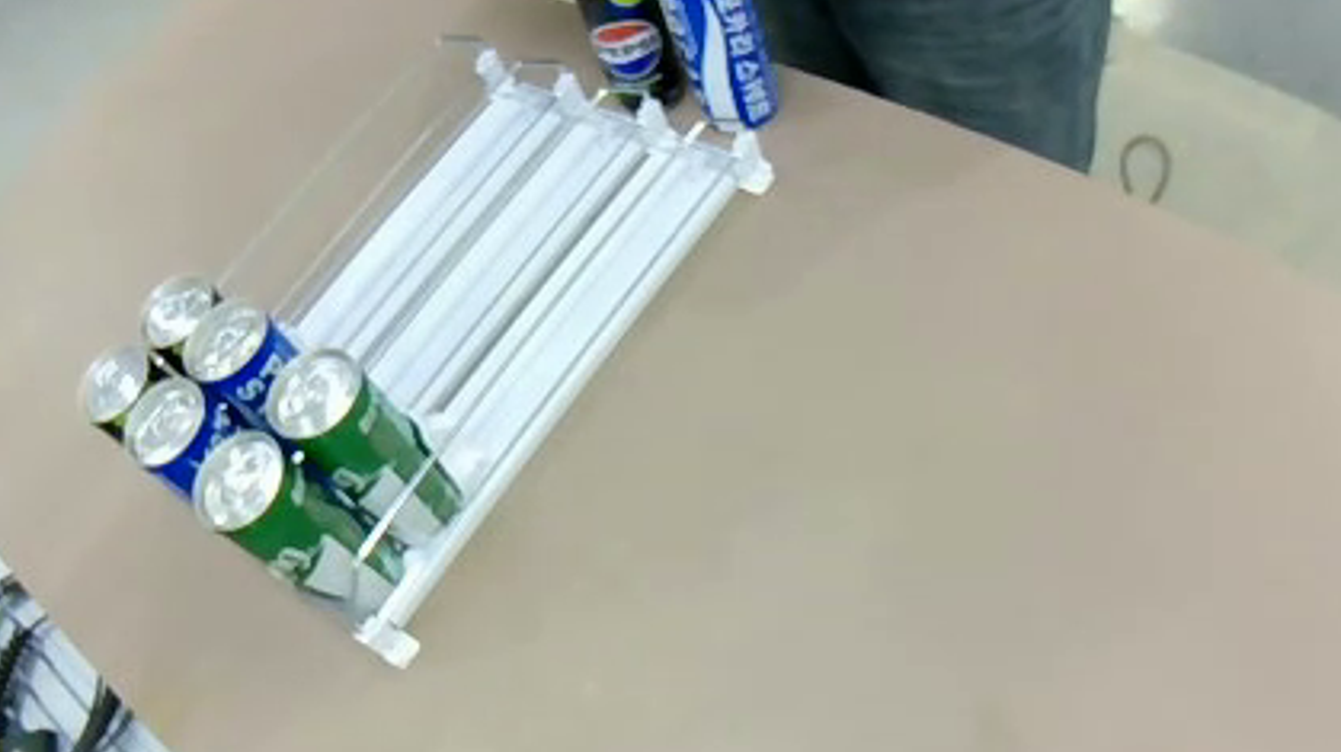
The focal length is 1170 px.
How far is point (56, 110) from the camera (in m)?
2.622
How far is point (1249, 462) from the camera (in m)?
0.553
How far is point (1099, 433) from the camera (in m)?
0.584
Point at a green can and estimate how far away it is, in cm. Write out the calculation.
Position in the image: (254, 497)
Edges: (264, 563), (328, 491)
Apparent size = √((328 − 264)² + (563 − 491)²) = 96 px
Actual size ≈ 4.8 cm
Depth = focal length × actual size ÷ apparent size = 1170 × 4.8 ÷ 96 = 58.5 cm
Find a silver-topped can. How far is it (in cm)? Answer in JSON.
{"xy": [120, 376], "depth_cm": 62.2}
